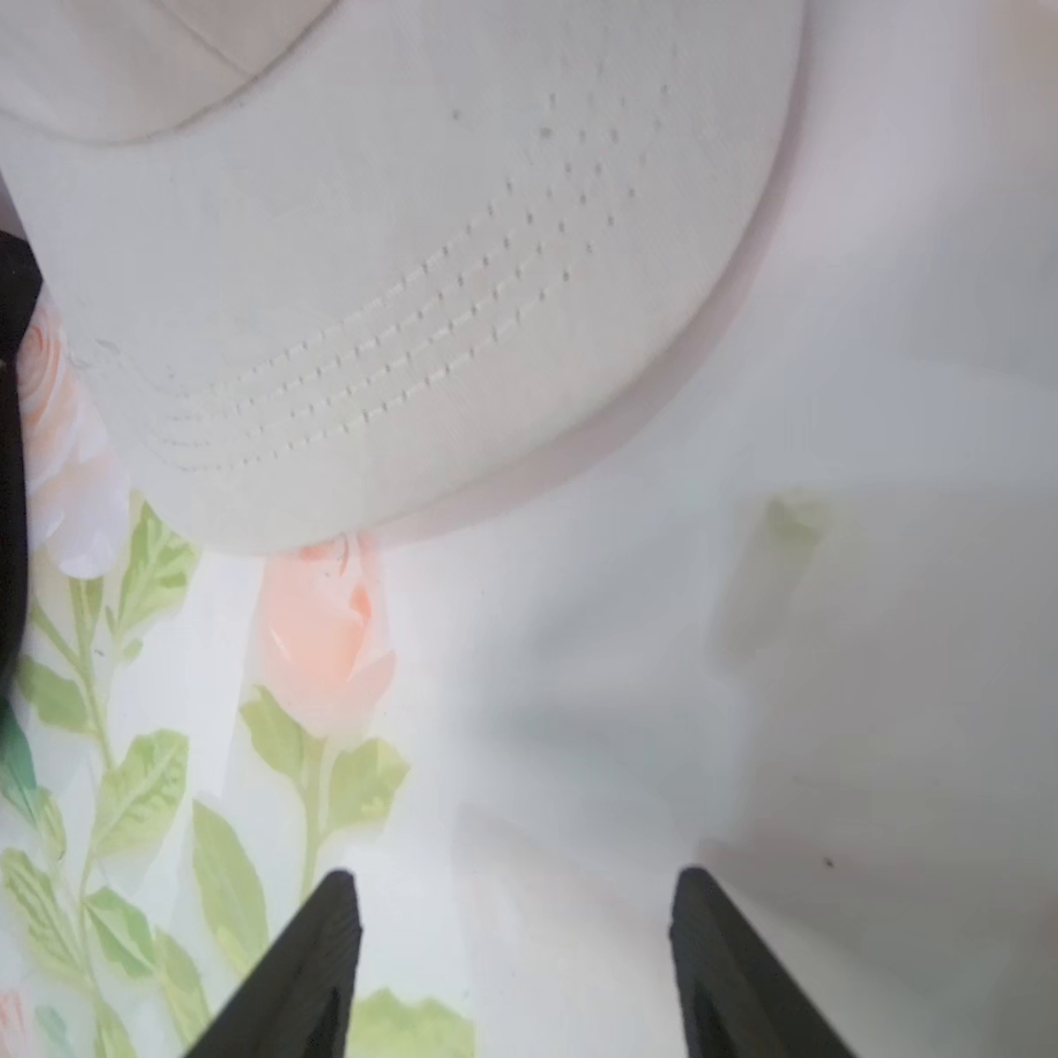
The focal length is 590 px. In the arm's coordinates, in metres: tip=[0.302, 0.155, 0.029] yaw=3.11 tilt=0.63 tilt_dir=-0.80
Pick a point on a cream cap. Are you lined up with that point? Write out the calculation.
Cream cap: at (398, 274)
Spot straight below the gripper: (571, 829)
Offset right in the picture ≈ -0.028 m
Offset up in the picture ≈ 0.097 m
Picture right, in the arm's axes = (cos(yaw), sin(yaw)) = (cos(3.11), sin(3.11)) = (-1.000, 0.032)
Picture up, in the arm's axes = (-sin(yaw), cos(yaw)) = (-0.032, -1.000)
Move = offset right × picture right + offset up × picture up = -0.028 × (-1.000, 0.032) + 0.097 × (-0.032, -1.000) = (0.025, -0.098) m
New position = tip + move = (0.302, 0.155) + (0.025, -0.098) = (0.327, 0.057) m
Length of the move = √(0.025² + (-0.098)²) = 0.101 m
Lined up (within 0.02 m)? 0.101 ≥ 0.02, so no
